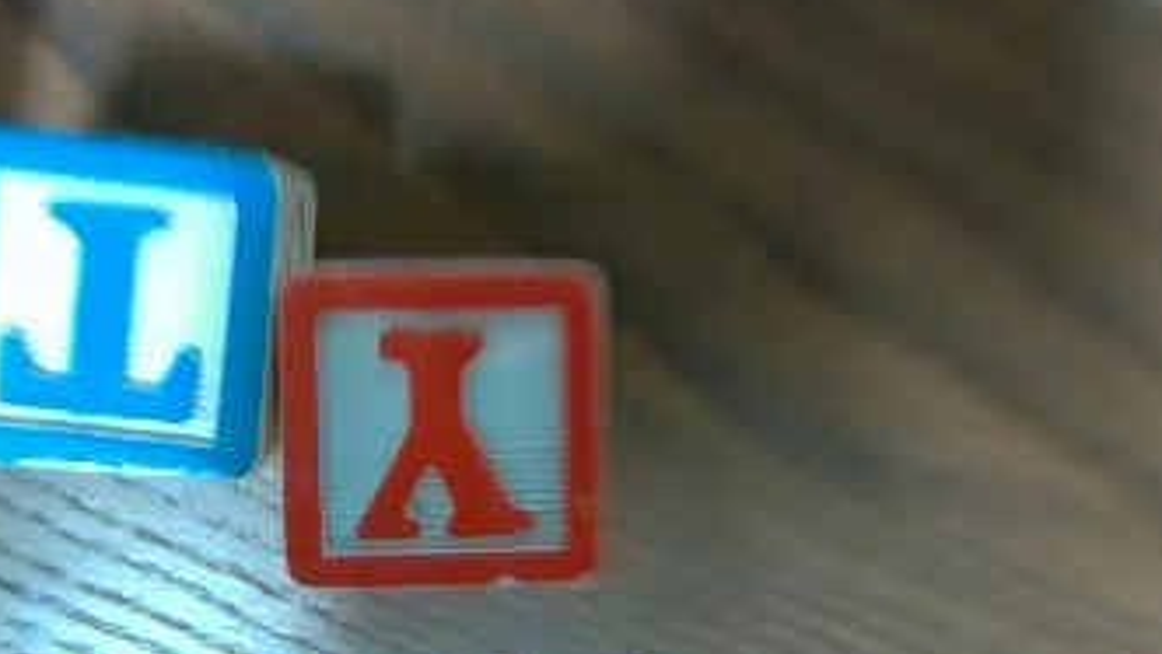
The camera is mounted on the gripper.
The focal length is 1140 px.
the red-framed cube at (439, 351) measured width ... 29 mm
the red-framed cube at (439, 351) depth from viewpoint ... 105 mm
